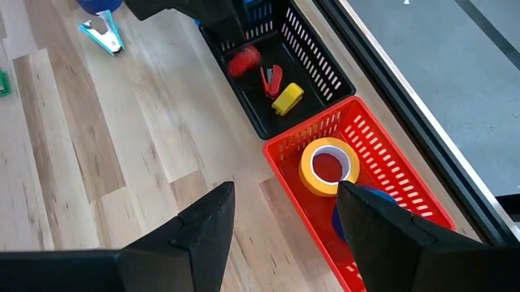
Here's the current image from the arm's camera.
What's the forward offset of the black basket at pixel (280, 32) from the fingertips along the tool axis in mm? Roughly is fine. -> 281
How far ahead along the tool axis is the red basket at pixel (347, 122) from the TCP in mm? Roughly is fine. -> 187
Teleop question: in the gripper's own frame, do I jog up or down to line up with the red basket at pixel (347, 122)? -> down
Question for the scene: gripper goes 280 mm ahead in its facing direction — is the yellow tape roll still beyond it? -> Nope.
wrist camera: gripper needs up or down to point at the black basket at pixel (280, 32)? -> up
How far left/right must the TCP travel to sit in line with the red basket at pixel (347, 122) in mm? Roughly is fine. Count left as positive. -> -83
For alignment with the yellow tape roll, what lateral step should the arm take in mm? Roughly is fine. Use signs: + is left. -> -61
